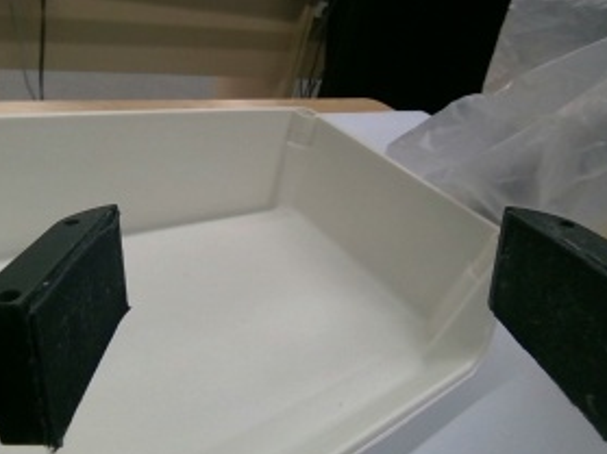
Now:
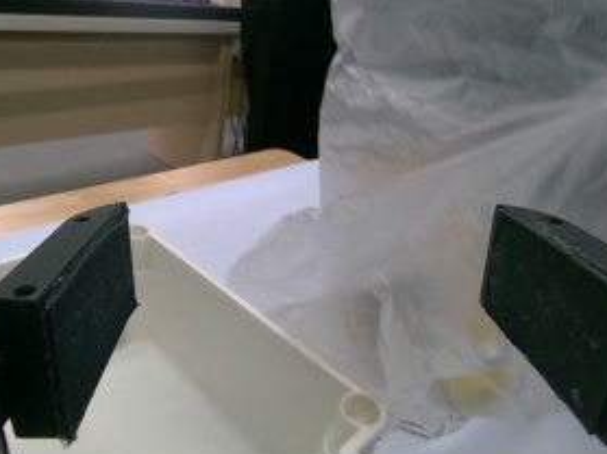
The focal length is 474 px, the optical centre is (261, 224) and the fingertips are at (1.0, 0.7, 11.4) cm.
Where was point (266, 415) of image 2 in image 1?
[406, 261]
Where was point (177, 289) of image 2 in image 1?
[334, 162]
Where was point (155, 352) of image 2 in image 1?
[296, 216]
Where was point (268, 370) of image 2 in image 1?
[417, 222]
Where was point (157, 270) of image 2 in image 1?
[318, 146]
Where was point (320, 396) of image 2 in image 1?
[468, 237]
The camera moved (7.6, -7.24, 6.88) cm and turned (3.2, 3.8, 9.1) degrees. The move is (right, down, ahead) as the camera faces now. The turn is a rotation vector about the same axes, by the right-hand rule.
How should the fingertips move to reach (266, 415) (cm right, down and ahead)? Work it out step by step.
Same point in image 1: (406, 261)
Lens distortion: small
Corrected for the turn = (406, 261) rotated by (-3.2, -3.8, -9.1) degrees = (379, 266)
Disparity in y = 266 - 415 = -149 px
Pixels from centre = 266 - 224 = 42 px
Depth = (focal length × move down - pixels from centre × move ahead) / disparity = (474 × (-7.24) - 42 × 6.88) / (-149) = (-3431.76 - 288.96) / (-149) = -3720.72 / (-149) = 25.0 cm
Right of the camera = (x - centre x) × depth / focal length = (266 - 261) × 25.0 / 474 = 0.3 cm
Down from the camera = (y - centre y) × depth / focal length = (415 - 224) × 25.0 / 474 = 10.1 cm
Offset = (right, down, depth) - fingertips = (0.3, 10.1, 25.0) - (1.0, 0.7, 11.4) = (-0.7, 9.4, 13.6) cm
Would closing now pinch that exact spot? no
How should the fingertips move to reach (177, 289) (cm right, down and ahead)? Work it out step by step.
Same point in image 1: (334, 162)
Lens distortion: small
Corrected for the turn = (334, 162) rotated by (-3.2, -3.8, -9.1) degrees = (293, 181)
Disparity in x = 293 - 177 = 116 px
Pixels from centre = 293 - 261 = 32 px
Depth = (focal length × move right - pixels from centre × move ahead) / disparity = (474 × 7.6 - 32 × 6.88) / 116 = (3602.4 - 220.16) / 116 = 3382.24 / 116 = 29.2 cm
Right of the camera = (x - centre x) × depth / focal length = (177 - 261) × 29.2 / 474 = -5.2 cm
Down from the camera = (y - centre y) × depth / focal length = (289 - 224) × 29.2 / 474 = 4.0 cm
Offset = (right, down, depth) - fingertips = (-5.2, 4.0, 29.2) - (1.0, 0.7, 11.4) = (-6.2, 3.3, 17.8) cm
Would closing now pinch that exact spot? no
